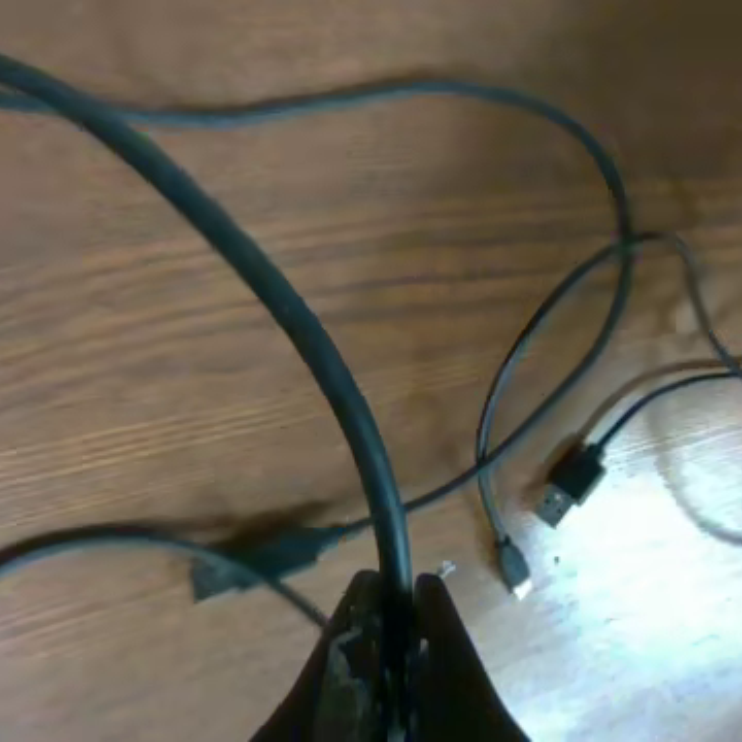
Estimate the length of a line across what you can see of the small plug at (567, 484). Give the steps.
True size ~ 3.4 cm
Endpoints: (543, 517), (597, 447)
Size in pixels = sqrt((597 - 543)**2 + (517 - 447)**2) = 88 px
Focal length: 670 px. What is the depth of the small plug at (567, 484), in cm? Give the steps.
Distance = focal length * true size / size in pixels = 670 * 3.4 / 88 = 25.9 cm
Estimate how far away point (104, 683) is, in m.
0.203
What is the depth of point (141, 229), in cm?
19.0
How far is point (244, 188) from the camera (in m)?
0.199
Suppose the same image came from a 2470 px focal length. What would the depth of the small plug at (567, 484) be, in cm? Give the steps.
Distance = focal length * true size / size in pixels = 2470 * 3.4 / 88 = 95.4 cm
